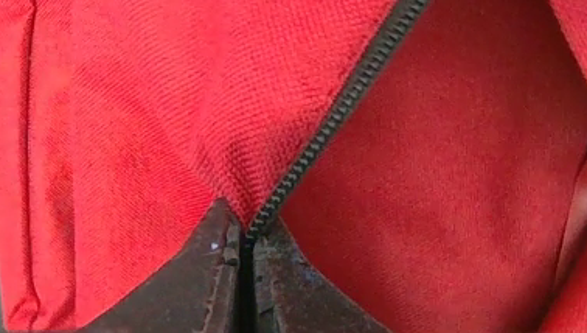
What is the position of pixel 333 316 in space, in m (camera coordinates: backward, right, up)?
(-0.086, 0.005, -0.019)

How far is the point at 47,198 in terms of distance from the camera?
28.6cm

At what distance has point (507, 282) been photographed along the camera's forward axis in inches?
8.64

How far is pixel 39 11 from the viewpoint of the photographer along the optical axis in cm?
27.9

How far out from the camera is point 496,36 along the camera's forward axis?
0.197 m

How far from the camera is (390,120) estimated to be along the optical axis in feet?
0.663

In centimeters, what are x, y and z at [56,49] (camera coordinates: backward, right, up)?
(-27.8, -10.1, 5.0)

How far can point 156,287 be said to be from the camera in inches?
3.72

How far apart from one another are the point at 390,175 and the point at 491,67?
1.71 inches

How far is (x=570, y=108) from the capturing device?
8.07 inches

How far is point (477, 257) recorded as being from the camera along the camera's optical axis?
0.713 feet

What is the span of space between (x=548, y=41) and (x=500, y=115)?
2.6 centimetres

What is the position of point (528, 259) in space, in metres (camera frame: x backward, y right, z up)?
(-0.218, 0.074, -0.029)

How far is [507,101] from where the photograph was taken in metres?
0.204
